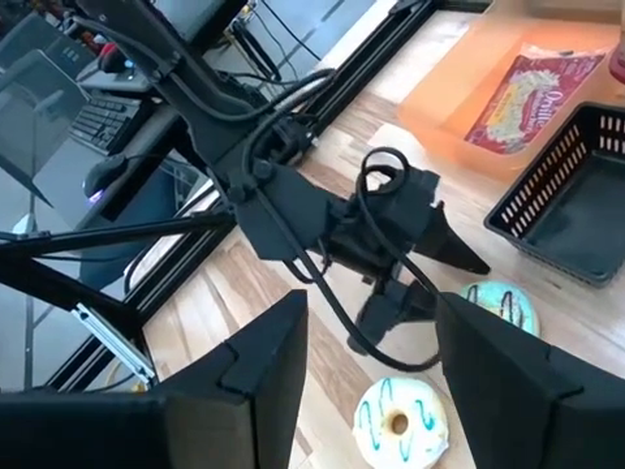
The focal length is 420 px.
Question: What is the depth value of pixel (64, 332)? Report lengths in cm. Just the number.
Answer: 290.8

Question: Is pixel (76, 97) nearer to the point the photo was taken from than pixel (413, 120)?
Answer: No

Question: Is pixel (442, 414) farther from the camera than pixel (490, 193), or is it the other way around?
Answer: pixel (490, 193)

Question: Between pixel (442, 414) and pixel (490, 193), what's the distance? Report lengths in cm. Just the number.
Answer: 24.1

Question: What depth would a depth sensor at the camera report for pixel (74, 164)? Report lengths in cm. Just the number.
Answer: 119.2

